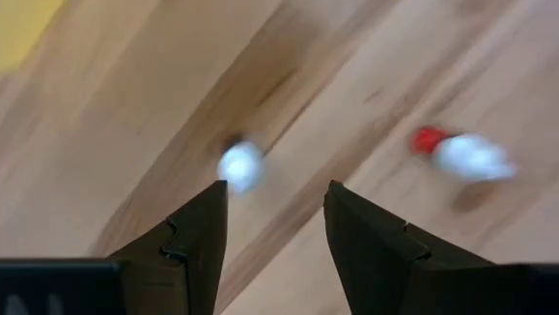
required lateral move for the small bottle @ column 465, row 155:
Right.
approach-axis distance from the jaw tips to the small bottle @ column 465, row 155:
3.0 cm.
